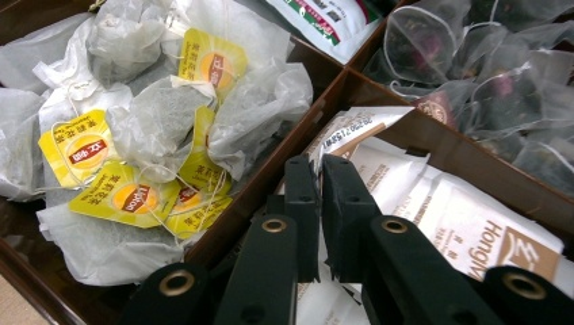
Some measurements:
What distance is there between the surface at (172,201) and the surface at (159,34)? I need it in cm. Approximately 7.3 centimeters.
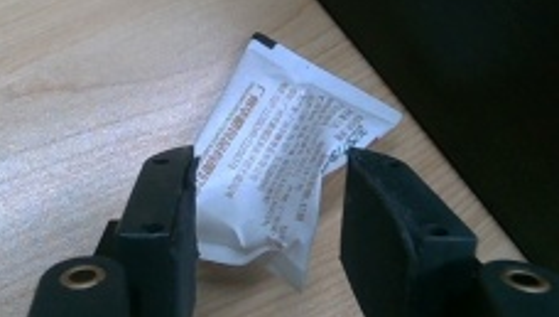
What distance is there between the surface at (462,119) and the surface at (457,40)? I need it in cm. Approximately 2.1 centimeters.
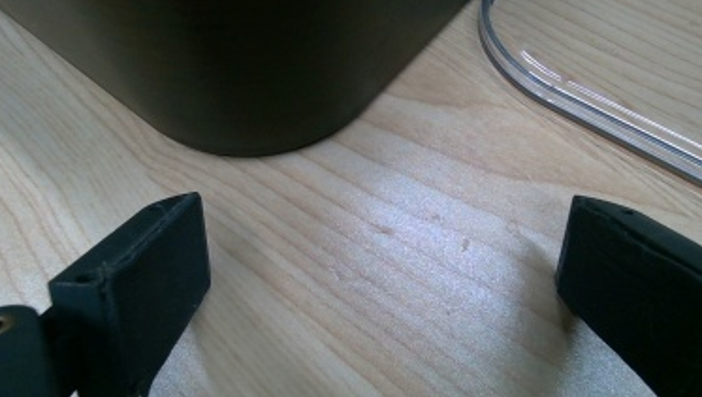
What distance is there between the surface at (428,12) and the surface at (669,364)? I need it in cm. Approximately 10.1 centimeters.
